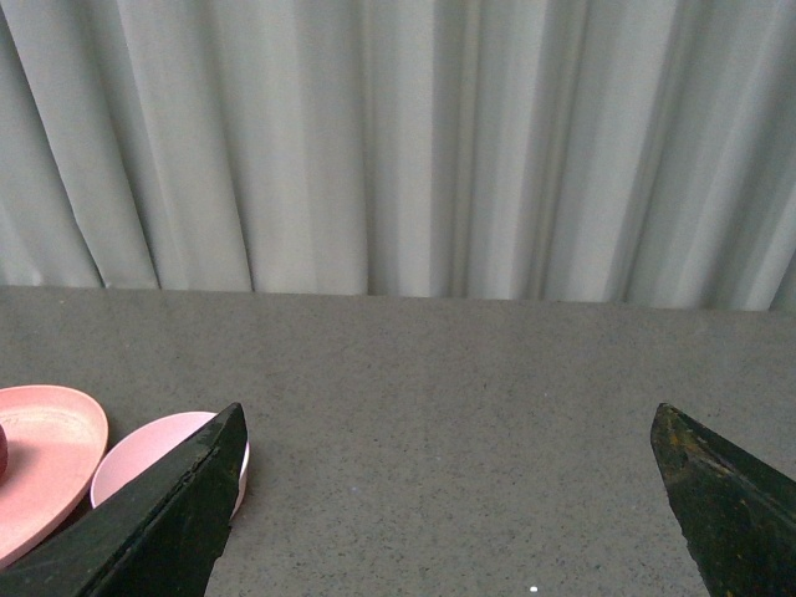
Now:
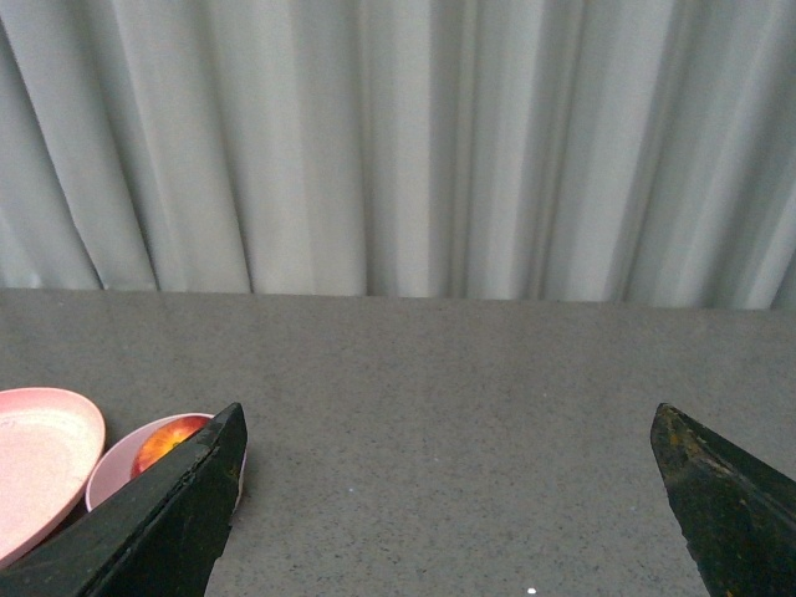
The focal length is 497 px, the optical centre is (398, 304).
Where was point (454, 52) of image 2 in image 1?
[457, 53]
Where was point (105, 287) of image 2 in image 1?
[106, 285]
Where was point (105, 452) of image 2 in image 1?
[108, 449]
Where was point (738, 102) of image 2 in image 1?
[739, 104]
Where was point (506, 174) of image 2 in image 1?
[508, 175]
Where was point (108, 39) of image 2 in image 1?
[112, 36]
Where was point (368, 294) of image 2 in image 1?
[370, 293]
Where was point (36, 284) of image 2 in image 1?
[37, 281]
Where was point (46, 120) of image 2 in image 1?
[49, 117]
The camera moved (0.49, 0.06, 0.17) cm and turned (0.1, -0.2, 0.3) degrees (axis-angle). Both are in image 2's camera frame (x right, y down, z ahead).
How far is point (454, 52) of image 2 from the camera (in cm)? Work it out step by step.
Match in image 1: (457, 53)
Lens distortion: small
With the camera's turn undone = (457, 53) rotated by (-0.1, 0.2, -0.3) degrees = (457, 54)
Disparity in x = 457 - 454 = 3 px, too small to triangulate
Depth by eye ≈ 59.1 cm
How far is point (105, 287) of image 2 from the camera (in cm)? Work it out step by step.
Match in image 1: (106, 285)
Lens distortion: small
With the camera's turn undone = (106, 285) rotated by (-0.1, 0.2, -0.3) degrees = (108, 287)
Disparity in x = 108 - 105 = 3 px, too small to triangulate
Depth by eye ≈ 75.1 cm
